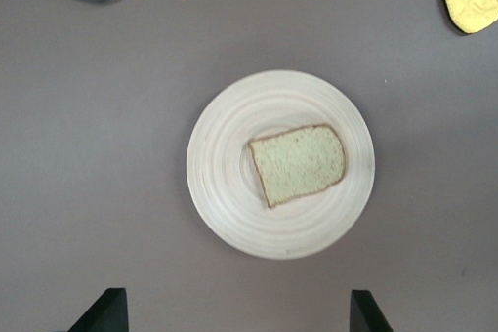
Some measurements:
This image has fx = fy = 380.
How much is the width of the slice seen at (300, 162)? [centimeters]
14.7cm
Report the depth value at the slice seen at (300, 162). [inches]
24.5in
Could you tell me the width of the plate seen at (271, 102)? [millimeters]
314mm
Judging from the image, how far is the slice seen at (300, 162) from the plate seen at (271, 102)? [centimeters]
11.0cm
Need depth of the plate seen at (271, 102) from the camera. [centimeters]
62.7cm
